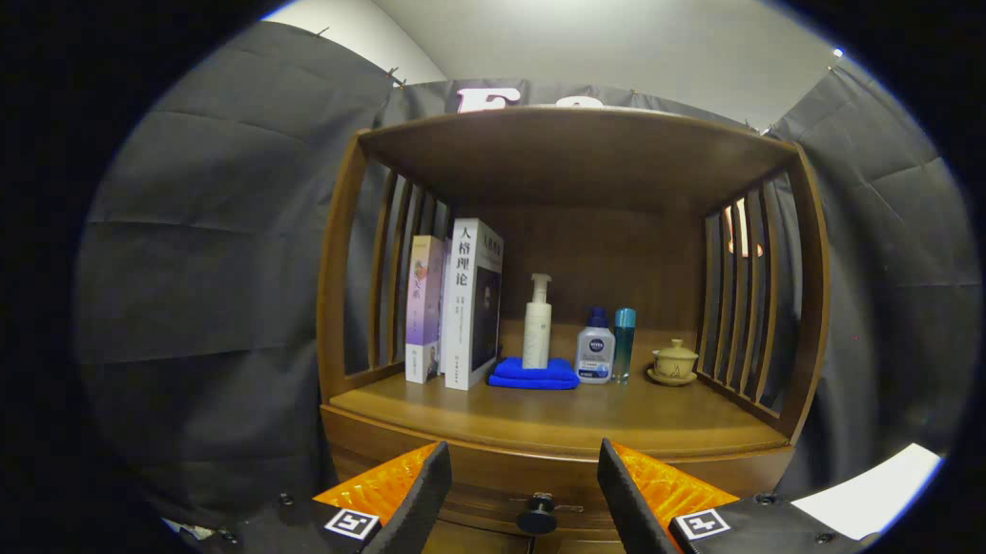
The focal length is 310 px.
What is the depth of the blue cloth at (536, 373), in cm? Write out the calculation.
Real size ≈ 12.2 cm
Edges: (492, 372), (575, 374)
Size in the image = √((575 − 492)² + (374 − 372)²) = 83 px
Distance = focal length × real size / size in the image = 310 × 12.2 / 83 = 45.6 cm
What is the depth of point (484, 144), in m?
0.336
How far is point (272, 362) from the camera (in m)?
0.669
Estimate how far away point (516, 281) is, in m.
0.609
